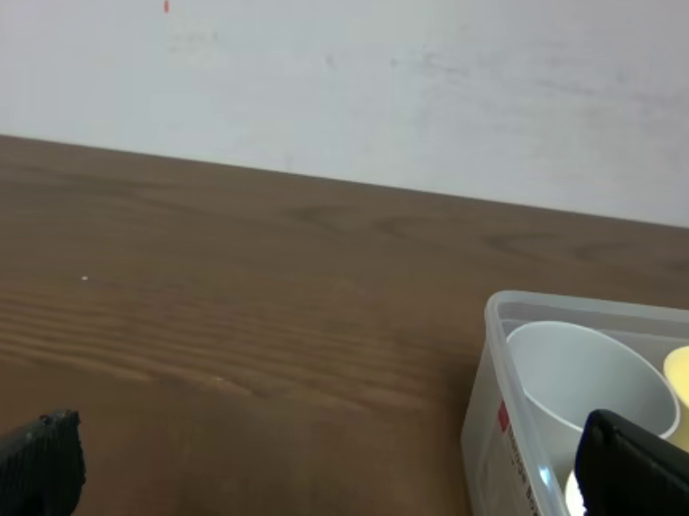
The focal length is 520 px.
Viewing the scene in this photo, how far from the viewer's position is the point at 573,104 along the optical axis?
0.543 meters

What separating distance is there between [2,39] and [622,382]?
0.630 meters

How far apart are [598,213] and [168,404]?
0.521 m

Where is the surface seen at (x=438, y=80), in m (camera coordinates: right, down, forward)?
(0.095, -0.180, 0.530)

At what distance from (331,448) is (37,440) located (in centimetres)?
23.2

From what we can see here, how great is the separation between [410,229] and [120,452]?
343mm

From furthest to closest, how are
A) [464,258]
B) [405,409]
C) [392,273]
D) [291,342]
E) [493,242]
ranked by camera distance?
[493,242]
[464,258]
[392,273]
[291,342]
[405,409]

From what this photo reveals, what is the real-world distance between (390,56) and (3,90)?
0.422 m

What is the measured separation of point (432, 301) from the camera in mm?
430

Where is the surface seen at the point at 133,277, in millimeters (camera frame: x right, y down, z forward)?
(-165, 15, 400)

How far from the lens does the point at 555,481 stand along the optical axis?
181mm

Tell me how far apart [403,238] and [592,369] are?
0.861ft

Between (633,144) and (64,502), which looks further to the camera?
(633,144)

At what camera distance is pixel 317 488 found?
0.890ft

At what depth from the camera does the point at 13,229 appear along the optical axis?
0.433 m

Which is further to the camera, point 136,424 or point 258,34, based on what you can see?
point 258,34

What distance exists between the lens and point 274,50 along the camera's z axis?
51.6 cm

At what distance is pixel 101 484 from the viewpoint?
25.4 centimetres

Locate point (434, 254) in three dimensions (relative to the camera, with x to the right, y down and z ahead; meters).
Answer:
(0.084, -0.003, 0.494)

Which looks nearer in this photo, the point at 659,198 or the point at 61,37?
the point at 61,37

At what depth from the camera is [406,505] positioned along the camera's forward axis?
0.890 ft

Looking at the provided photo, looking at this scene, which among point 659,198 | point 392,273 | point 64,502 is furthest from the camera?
point 659,198

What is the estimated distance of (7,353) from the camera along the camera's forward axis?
316 mm
